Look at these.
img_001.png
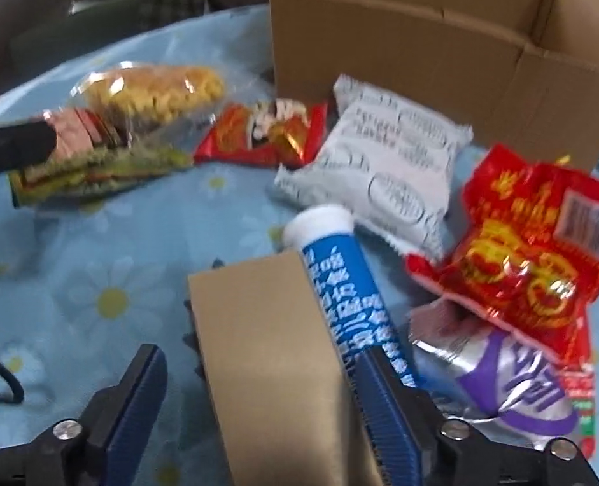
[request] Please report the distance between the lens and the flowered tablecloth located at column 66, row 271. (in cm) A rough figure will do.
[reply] approximately 18 centimetres
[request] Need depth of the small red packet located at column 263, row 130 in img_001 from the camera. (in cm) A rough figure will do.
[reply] approximately 20 centimetres
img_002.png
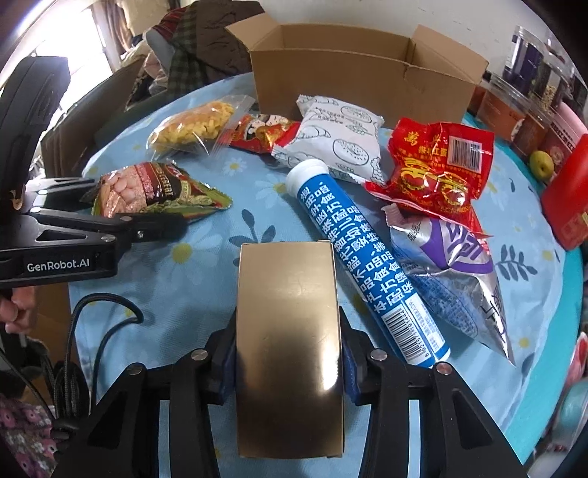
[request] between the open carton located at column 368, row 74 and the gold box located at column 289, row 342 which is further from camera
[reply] the open carton
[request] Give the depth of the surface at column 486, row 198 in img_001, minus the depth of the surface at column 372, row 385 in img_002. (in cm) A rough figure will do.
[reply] 11 centimetres
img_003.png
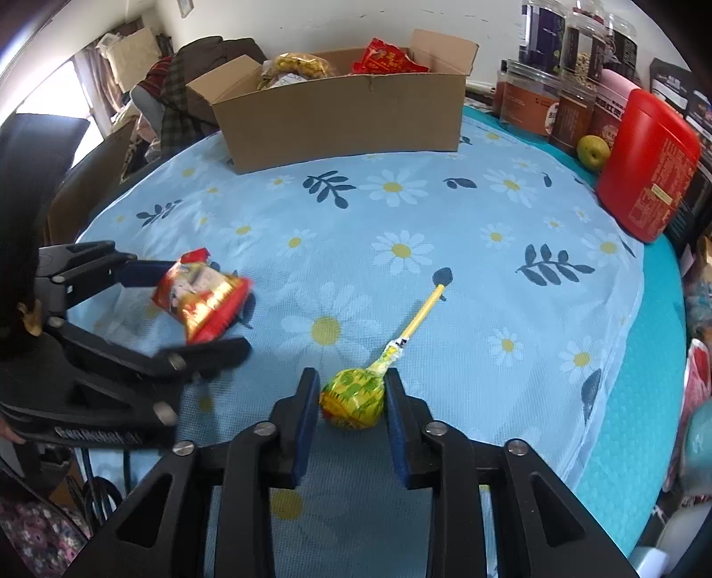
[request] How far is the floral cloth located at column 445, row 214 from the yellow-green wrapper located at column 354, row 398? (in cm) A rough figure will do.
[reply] approximately 14 centimetres
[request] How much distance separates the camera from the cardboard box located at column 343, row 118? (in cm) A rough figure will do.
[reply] approximately 20 centimetres
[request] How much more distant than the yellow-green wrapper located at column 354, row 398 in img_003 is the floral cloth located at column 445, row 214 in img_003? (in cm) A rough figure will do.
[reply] approximately 8 centimetres
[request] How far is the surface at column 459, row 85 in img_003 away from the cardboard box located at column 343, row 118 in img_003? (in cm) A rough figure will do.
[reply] approximately 11 centimetres
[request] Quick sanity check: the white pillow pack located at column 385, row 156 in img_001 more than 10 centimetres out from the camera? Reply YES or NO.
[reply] YES
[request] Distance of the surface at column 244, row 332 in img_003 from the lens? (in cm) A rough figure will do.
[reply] approximately 15 centimetres
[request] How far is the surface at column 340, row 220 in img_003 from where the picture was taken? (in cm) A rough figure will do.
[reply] approximately 19 centimetres
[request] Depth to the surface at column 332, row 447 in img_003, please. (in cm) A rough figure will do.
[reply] approximately 11 centimetres
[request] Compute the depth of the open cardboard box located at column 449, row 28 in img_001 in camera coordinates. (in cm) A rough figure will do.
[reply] approximately 17 centimetres
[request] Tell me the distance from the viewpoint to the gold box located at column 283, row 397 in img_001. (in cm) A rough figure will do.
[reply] approximately 11 centimetres
